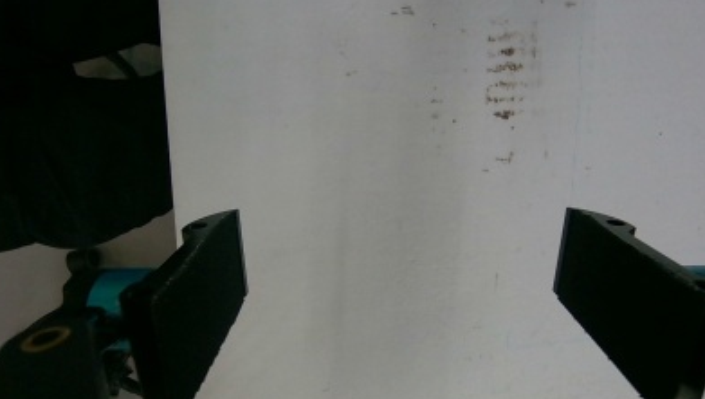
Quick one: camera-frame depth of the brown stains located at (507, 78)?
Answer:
The brown stains located at (507, 78) has a depth from the camera of 28.7 cm.
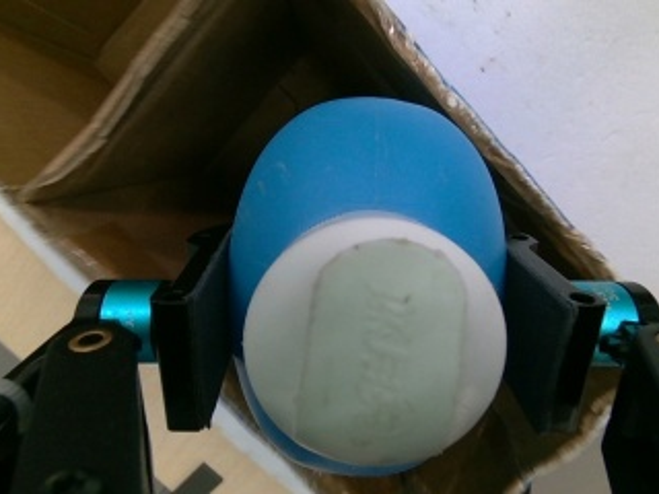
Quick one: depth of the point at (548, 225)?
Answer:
The point at (548, 225) has a depth from the camera of 10.5 cm.
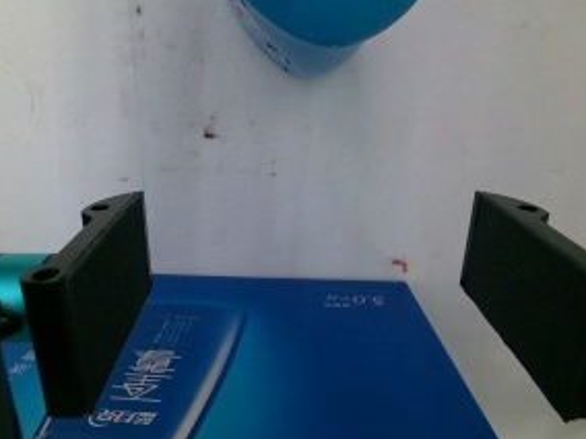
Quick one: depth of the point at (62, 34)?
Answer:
The point at (62, 34) has a depth from the camera of 23.6 cm.
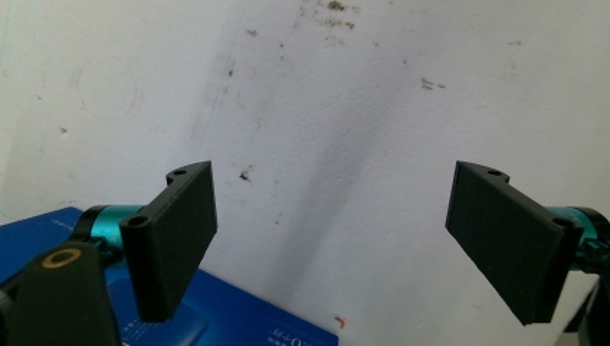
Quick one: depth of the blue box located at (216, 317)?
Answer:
The blue box located at (216, 317) has a depth from the camera of 21.2 cm.
